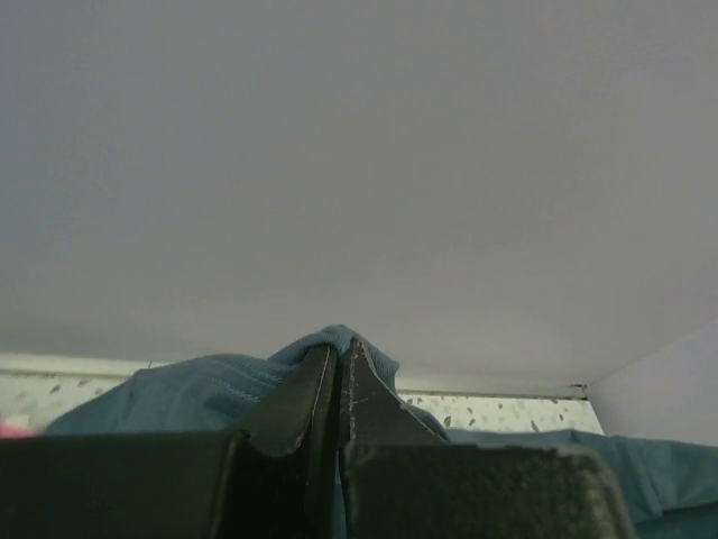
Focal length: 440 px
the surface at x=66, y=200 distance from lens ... 14 in.
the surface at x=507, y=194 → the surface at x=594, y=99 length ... 4 in.
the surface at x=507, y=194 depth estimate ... 16 in.
